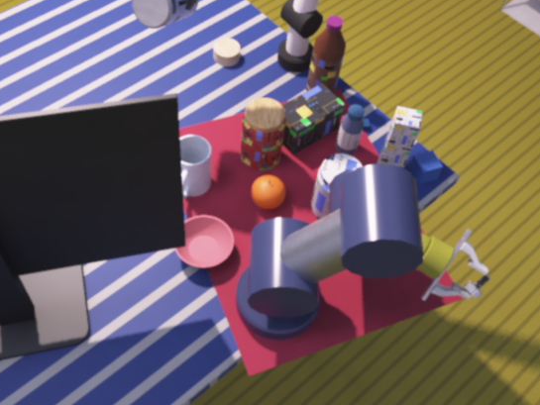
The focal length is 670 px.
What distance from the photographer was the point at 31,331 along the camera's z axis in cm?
107.4

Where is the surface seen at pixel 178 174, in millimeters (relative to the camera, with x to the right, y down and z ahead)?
(-121, -37, 897)

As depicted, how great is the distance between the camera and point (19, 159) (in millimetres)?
794

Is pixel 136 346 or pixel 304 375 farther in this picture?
pixel 304 375

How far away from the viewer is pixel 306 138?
51.26 inches

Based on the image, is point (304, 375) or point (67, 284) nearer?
point (67, 284)

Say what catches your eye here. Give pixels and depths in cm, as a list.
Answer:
- box (400, 137): 118.7 cm
- cylinder (226, 51): 142.2 cm
- can (162, 2): 102.7 cm
- mug (195, 172): 118.7 cm

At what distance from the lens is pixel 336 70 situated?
52.59 inches

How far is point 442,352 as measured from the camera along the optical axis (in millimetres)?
1948

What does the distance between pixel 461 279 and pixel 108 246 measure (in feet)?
4.52

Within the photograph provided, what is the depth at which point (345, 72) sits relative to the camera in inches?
99.60

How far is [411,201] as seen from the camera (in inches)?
35.14

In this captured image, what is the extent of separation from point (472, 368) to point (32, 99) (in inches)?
54.52

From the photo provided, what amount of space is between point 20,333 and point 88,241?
0.733 ft

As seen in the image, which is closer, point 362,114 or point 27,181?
point 27,181

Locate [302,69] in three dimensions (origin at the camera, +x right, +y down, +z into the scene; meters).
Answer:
(0.070, -0.282, 1.436)

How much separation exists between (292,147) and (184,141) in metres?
0.22

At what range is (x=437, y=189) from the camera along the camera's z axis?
130.4cm
